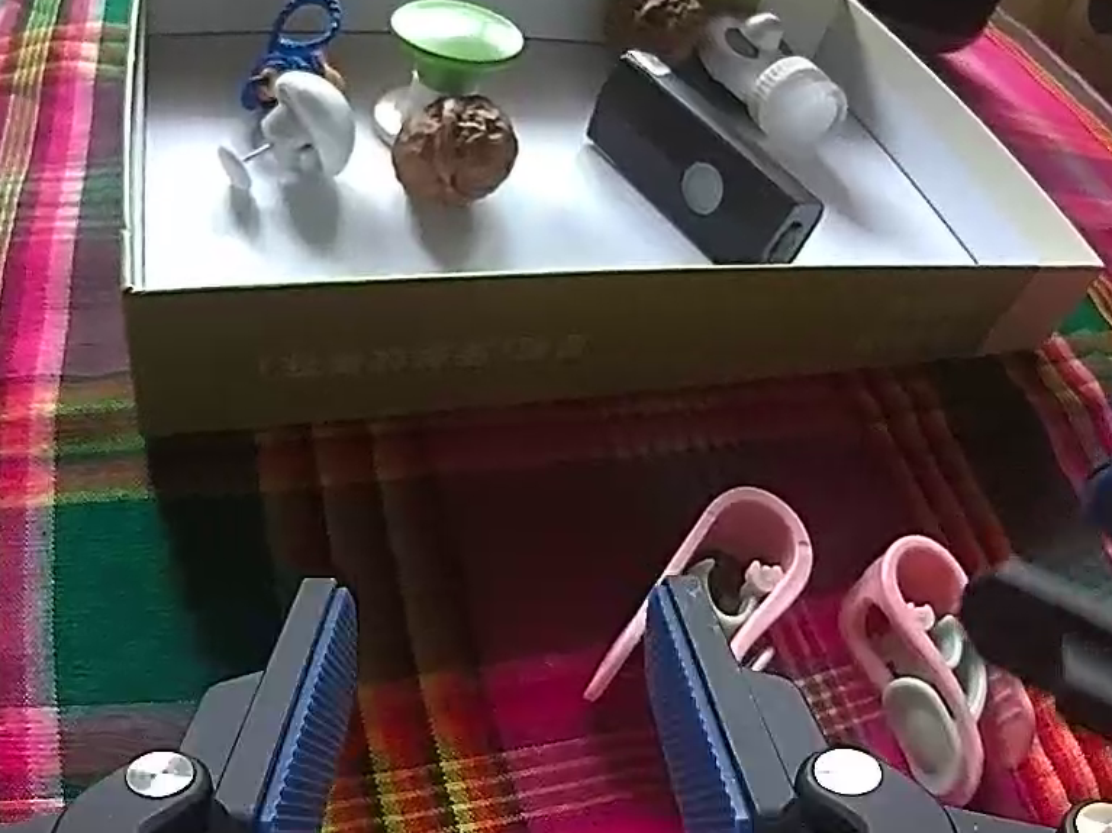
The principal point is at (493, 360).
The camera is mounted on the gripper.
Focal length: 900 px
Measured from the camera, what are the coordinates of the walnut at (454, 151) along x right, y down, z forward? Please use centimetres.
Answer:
(-0.9, -4.9, 19.0)
